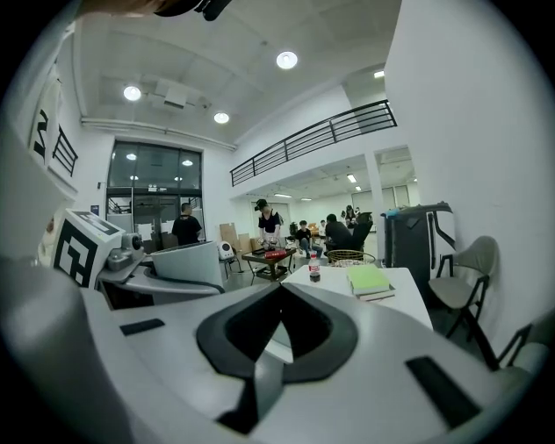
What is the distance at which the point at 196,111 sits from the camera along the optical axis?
3.529 meters

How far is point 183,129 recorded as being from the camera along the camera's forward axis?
3.823m

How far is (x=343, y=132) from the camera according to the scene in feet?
8.952

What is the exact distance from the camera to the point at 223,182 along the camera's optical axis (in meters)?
5.412

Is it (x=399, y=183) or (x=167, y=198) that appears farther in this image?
(x=399, y=183)

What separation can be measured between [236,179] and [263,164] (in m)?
1.597

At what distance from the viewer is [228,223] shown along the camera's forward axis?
545.5cm

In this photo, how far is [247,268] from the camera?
10.615 feet

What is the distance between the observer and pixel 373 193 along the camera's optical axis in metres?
2.406

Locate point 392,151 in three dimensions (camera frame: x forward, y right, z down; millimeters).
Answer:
(2208, 2614, -1601)

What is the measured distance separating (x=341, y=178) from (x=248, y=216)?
172.78 inches

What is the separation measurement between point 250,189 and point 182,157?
3.196 m

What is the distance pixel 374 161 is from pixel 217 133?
5924 millimetres

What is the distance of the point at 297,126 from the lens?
3521 millimetres

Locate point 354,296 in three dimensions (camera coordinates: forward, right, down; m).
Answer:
(0.480, 0.328, 0.320)

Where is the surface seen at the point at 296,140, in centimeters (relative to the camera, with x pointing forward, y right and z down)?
(351.2, 54.9, -238.6)

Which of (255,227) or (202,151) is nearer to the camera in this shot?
(202,151)

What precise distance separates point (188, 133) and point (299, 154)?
421.0cm

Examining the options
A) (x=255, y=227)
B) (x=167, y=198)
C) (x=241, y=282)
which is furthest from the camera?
(x=255, y=227)

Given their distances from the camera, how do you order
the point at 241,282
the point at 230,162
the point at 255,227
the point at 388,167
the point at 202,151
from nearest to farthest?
the point at 241,282
the point at 388,167
the point at 202,151
the point at 230,162
the point at 255,227

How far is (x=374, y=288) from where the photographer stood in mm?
430

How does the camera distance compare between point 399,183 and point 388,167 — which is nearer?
point 388,167

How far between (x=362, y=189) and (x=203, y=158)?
24.073ft
